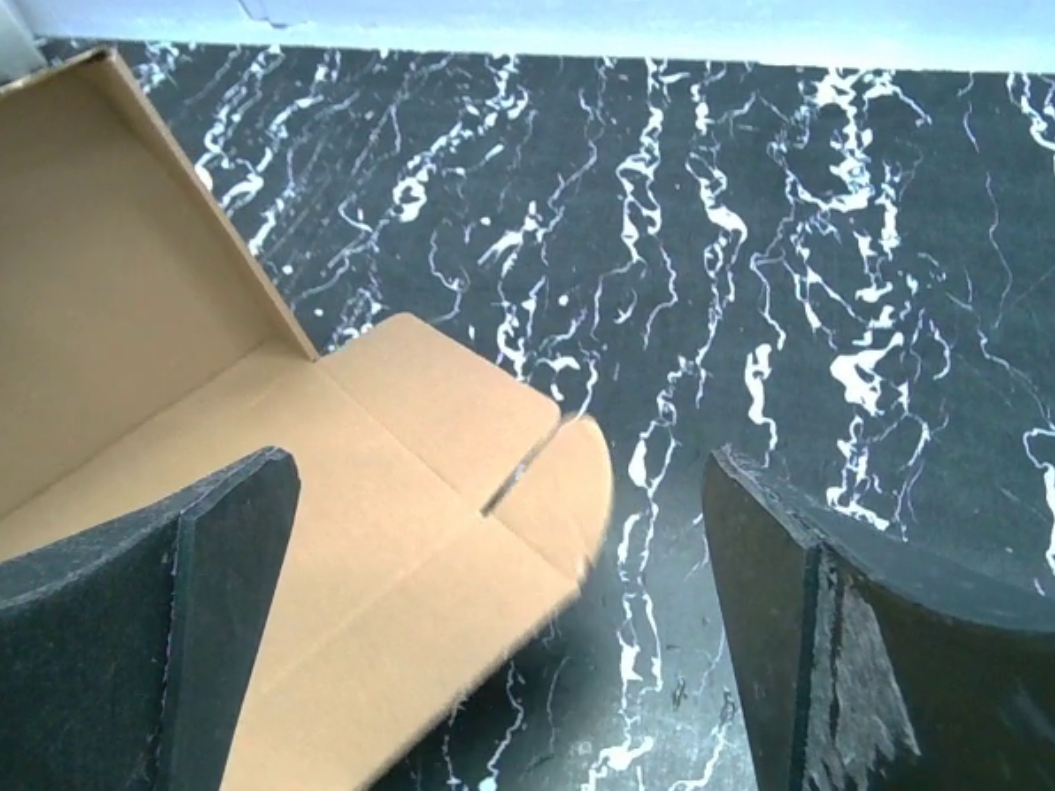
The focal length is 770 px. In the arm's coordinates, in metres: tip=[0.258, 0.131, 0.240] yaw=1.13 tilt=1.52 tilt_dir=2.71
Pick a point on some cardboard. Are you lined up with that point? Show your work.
Cardboard: pixel (50, 356)
Where the gripper would land, going straight down: (583, 729)
Gap right in the picture ≈ -0.257 m
Gap up in the picture ≈ 0.167 m
Picture right, in the arm's axes = (cos(yaw), sin(yaw)) = (cos(1.13), sin(1.13)) = (0.427, 0.904)
Picture up, in the arm's axes = (-sin(yaw), cos(yaw)) = (-0.904, 0.427)
Move = gap right × picture right + gap up × picture up = -0.257 × (0.427, 0.904) + 0.167 × (-0.904, 0.427) = (-0.261, -0.161) m
Goal = tip + move = (0.258, 0.131) + (-0.261, -0.161) = (-0.003, -0.030) m
Length of the move = √((-0.261)² + (-0.161)²) = 0.307 m
Lined up (within 0.02 m)? 0.307 ≥ 0.02, so no
